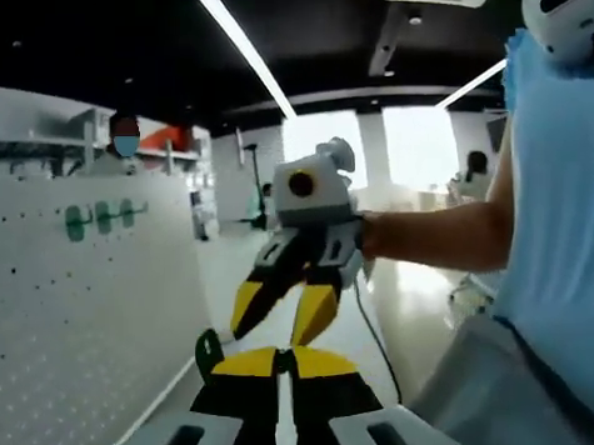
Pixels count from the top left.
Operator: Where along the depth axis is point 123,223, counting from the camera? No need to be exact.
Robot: Around 0.33m.
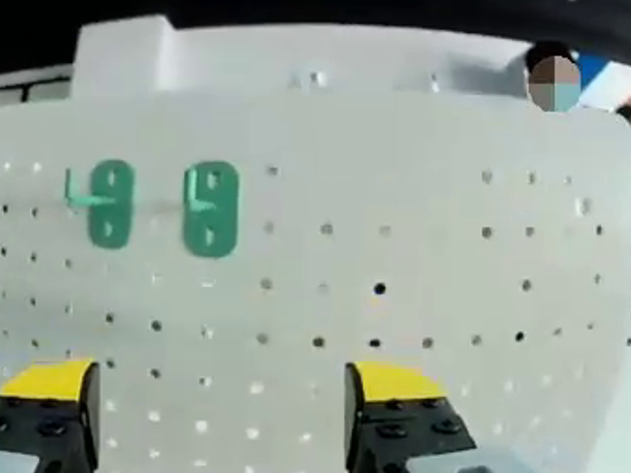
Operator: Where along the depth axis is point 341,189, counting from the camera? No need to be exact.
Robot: Around 0.18m.
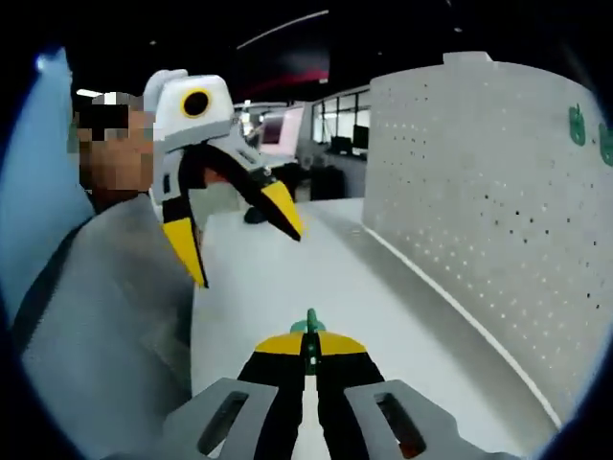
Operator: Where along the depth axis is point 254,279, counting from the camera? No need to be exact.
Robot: Around 0.32m.
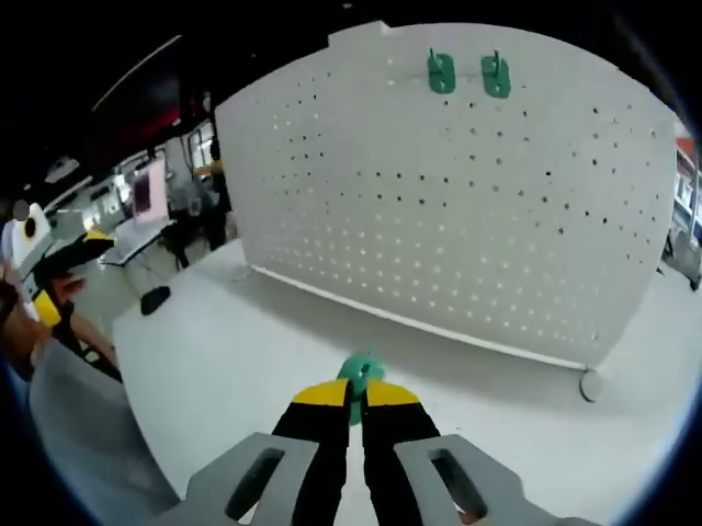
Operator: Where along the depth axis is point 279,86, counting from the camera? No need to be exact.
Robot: Around 0.23m.
